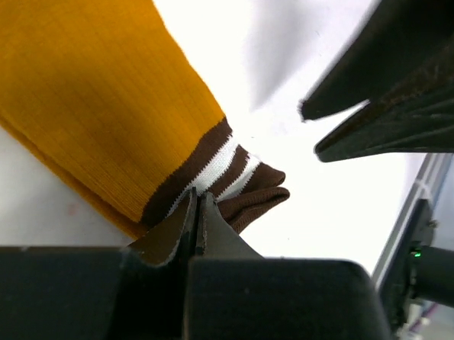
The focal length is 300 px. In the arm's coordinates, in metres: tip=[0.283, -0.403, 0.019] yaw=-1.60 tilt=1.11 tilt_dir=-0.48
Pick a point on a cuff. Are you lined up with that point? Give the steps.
Cuff: pixel (233, 174)
Where the gripper would land, going straight down: (194, 197)
Offset right in the picture ≈ 0.024 m
Offset up in the picture ≈ 0.013 m
Picture right, in the arm's axes = (cos(yaw), sin(yaw)) = (cos(-1.60), sin(-1.60)) = (-0.029, -1.000)
Picture up, in the arm's axes = (-sin(yaw), cos(yaw)) = (1.000, -0.029)
Move = offset right * picture right + offset up * picture up = 0.024 * (-0.029, -1.000) + 0.013 * (1.000, -0.029) = (0.012, -0.024) m
Target = tip + move = (0.283, -0.403) + (0.012, -0.024) = (0.295, -0.427) m
Length of the move = sqrt(0.012^2 + (-0.024)^2) = 0.027 m
Lined up (within 0.02 m)? 0.027 >= 0.02, so no
